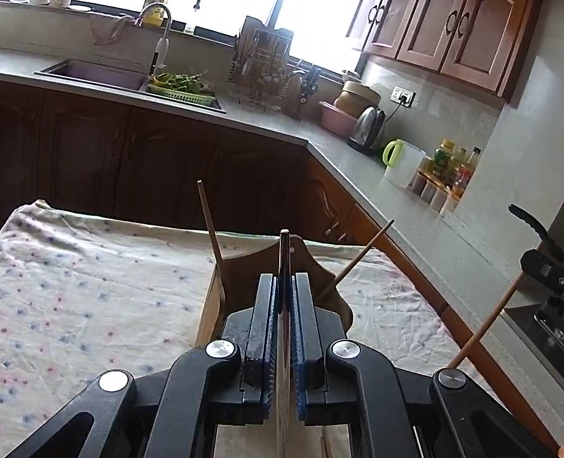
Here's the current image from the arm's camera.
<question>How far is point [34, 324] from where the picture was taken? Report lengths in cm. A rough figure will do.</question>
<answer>33 cm.</answer>
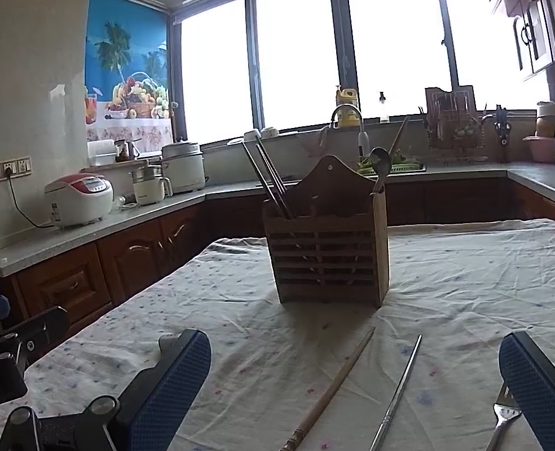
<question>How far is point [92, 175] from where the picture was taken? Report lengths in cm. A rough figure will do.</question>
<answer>140 cm.</answer>
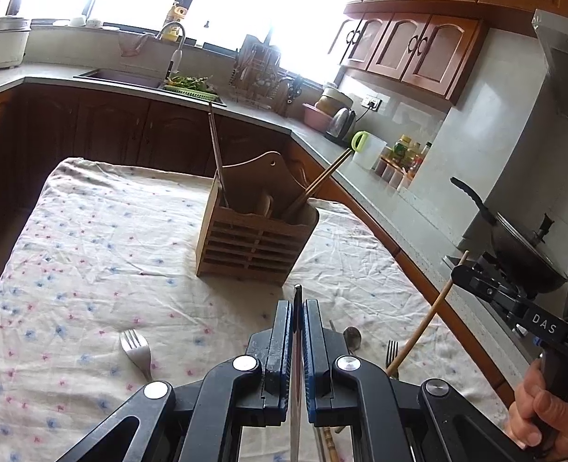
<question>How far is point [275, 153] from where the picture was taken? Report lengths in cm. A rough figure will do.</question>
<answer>40 cm.</answer>
